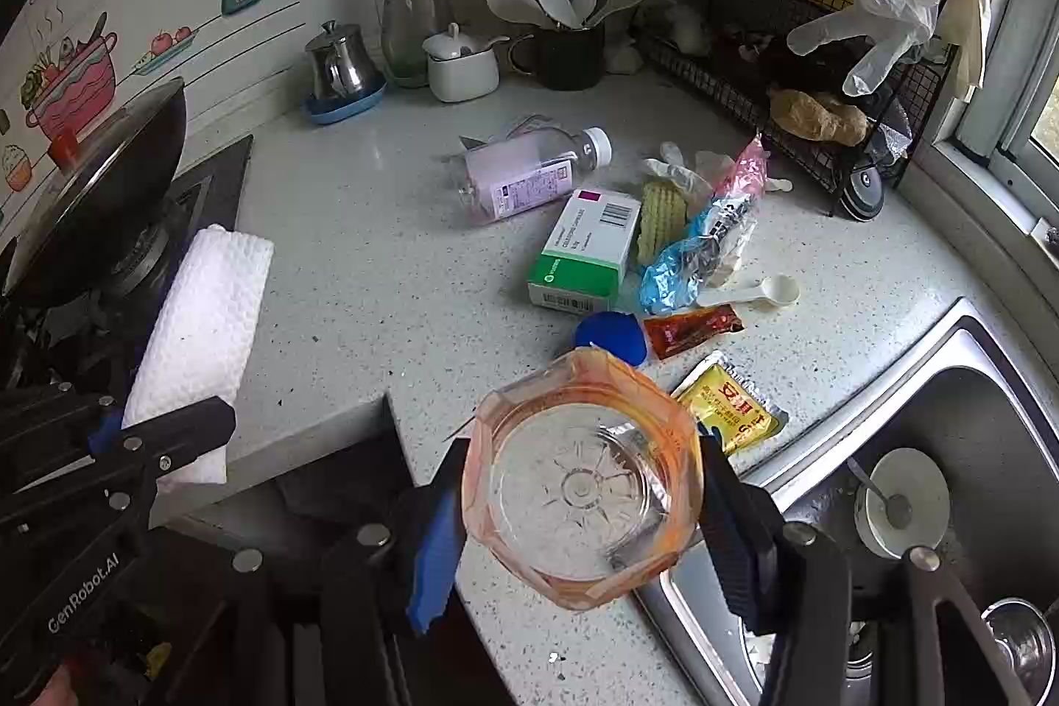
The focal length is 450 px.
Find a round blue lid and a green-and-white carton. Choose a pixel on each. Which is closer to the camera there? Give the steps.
Round blue lid: at (612, 336), depth ≈ 28.1 cm
Green-and-white carton: at (590, 252), depth ≈ 31.3 cm
Compare the depths: 28.1 < 31.3
Closer to the camera: round blue lid
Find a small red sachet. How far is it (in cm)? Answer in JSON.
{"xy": [694, 330], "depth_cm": 30.2}
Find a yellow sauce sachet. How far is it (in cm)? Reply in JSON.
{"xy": [730, 407], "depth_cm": 27.0}
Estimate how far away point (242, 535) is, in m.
0.421
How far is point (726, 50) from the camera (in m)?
0.442
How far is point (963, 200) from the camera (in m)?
0.350
